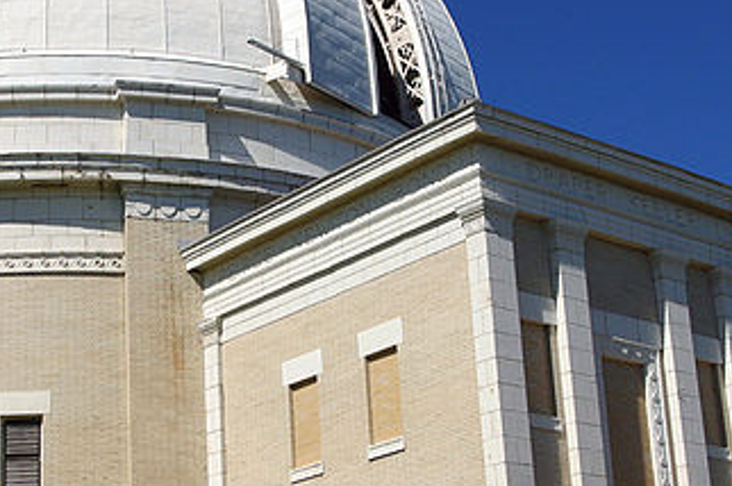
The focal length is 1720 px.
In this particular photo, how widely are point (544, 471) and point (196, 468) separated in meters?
7.35

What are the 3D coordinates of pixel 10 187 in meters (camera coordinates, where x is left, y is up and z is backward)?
(6.27, 0.98, -30.02)

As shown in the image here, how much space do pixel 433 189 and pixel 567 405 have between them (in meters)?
3.72

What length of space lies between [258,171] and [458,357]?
26.8 ft

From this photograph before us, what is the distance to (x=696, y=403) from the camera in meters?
27.0

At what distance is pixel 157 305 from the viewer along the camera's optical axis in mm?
29895

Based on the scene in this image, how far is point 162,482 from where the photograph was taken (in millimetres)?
28883

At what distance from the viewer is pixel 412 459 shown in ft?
82.5

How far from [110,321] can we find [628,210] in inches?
356

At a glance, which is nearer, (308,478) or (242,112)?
(308,478)

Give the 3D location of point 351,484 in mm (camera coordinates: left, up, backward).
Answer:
(230, -3669, -26180)

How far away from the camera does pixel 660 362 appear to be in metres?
27.0

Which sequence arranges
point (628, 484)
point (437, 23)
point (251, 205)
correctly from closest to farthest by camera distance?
point (628, 484), point (251, 205), point (437, 23)

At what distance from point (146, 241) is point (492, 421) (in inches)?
347

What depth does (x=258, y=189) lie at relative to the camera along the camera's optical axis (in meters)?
31.5

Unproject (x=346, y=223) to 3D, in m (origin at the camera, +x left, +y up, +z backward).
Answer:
(0.31, 0.30, -27.20)

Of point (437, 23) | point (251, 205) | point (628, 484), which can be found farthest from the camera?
point (437, 23)

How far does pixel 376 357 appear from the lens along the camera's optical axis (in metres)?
26.4

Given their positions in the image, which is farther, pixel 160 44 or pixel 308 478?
pixel 160 44

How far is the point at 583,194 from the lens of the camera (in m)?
26.5

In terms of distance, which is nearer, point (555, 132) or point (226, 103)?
point (555, 132)

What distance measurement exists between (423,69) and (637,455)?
12935 mm

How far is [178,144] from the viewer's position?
103 ft
